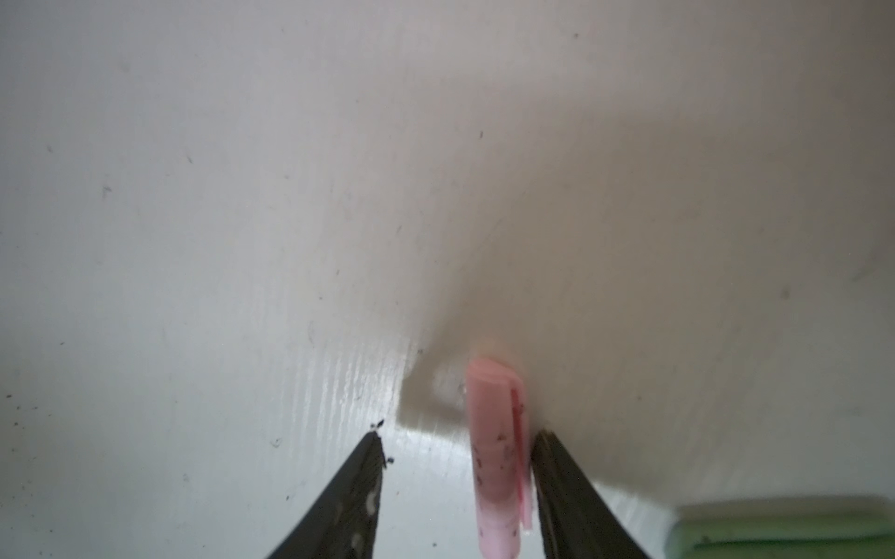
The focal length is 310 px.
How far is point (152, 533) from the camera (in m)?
0.141
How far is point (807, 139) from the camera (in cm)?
7.2
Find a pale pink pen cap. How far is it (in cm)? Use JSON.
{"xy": [495, 389], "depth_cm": 8.9}
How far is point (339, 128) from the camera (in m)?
0.092
